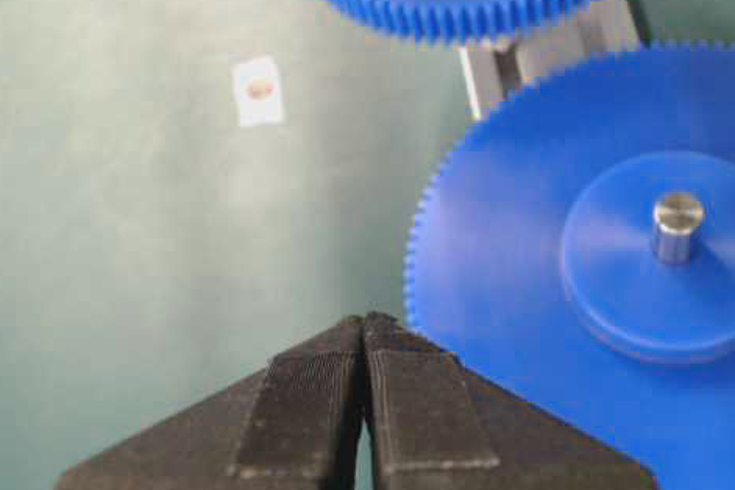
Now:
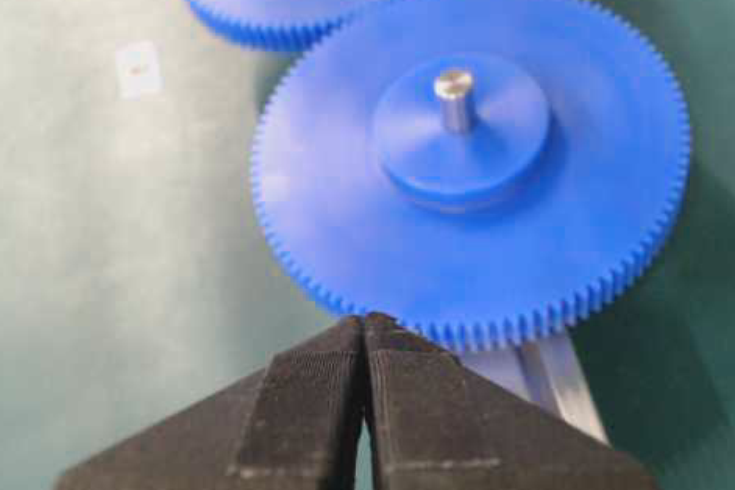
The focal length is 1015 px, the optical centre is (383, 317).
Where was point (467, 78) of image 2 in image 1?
[697, 212]
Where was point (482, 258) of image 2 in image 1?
[696, 431]
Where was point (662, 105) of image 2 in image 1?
out of view
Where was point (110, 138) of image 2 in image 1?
[223, 177]
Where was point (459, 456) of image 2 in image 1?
on the gripper
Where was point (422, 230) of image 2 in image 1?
[619, 383]
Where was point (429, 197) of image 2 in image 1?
[633, 345]
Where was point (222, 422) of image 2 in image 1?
on the gripper
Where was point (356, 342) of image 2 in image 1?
on the gripper
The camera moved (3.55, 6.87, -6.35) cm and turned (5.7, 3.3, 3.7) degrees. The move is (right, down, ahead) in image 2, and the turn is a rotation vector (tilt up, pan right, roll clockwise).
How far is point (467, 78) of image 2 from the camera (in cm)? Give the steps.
Same point in image 1: (697, 212)
Lens distortion: small
Corrected for the turn = (697, 212) rotated by (-5.7, -3.3, -3.7) degrees = (628, 296)
Shift in y = 296 - 78 = 218 px
Pixels from centre = 296 - 317 = -21 px
Depth = (focal length * move down - pixels from centre * move ahead) / shift = (1015 * 6.87 - (-21) * (-6.35)) / 218 = (6973.05 - 133.35) / 218 = 6839.7 / 218 = 31.4 cm
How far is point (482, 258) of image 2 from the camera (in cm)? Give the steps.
Same point in image 1: (696, 431)
Lens distortion: small
Corrected for the turn = (696, 431) rotated by (-5.7, -3.3, -3.7) degrees = (647, 513)
Shift in y = 513 - 258 = 255 px
Pixels from centre = 513 - 317 = 196 px
Depth = (focal length * move down - pixels from centre * move ahead) / shift = (1015 * 6.87 - 196 * (-6.35)) / 255 = (6973.05 - (-1244.6)) / 255 = 8217.65 / 255 = 32.2 cm
